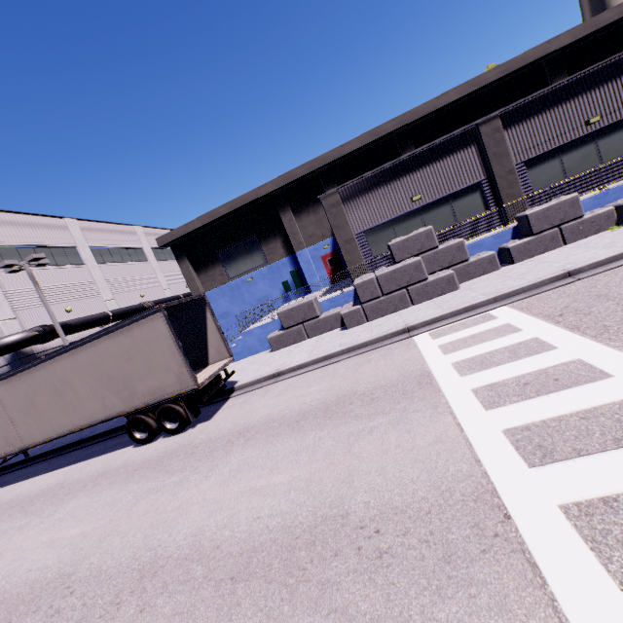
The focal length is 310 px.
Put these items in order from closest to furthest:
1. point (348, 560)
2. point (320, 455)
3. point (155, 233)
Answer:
point (348, 560) < point (320, 455) < point (155, 233)

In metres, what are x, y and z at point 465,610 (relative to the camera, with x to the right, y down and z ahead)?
(1.33, 2.57, 2.68)

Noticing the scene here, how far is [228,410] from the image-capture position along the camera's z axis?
10.5m

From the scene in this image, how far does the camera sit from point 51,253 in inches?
940

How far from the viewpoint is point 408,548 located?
3.41 m

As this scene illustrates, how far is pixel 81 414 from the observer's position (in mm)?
10648

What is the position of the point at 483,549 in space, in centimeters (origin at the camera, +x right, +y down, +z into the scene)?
(171, 237, 310)

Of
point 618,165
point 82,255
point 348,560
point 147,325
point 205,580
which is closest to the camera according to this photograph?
point 348,560

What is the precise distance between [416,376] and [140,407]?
28.4 ft

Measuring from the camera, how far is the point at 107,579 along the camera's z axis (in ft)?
15.9

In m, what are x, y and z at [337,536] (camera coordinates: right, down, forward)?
(0.32, 2.84, 3.92)

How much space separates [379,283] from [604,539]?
10964 millimetres

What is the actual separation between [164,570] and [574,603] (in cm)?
493

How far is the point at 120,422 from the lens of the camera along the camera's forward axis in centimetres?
1405

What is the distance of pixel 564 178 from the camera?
14648mm

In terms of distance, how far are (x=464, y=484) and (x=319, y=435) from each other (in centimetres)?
314

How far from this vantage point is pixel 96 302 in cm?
2597

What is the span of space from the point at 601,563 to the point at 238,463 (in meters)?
5.87

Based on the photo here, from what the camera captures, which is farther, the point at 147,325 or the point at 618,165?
the point at 618,165

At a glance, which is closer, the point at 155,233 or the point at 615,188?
the point at 615,188

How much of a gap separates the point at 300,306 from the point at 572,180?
13985mm

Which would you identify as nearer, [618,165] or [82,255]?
[618,165]

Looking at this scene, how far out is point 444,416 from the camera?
214 inches
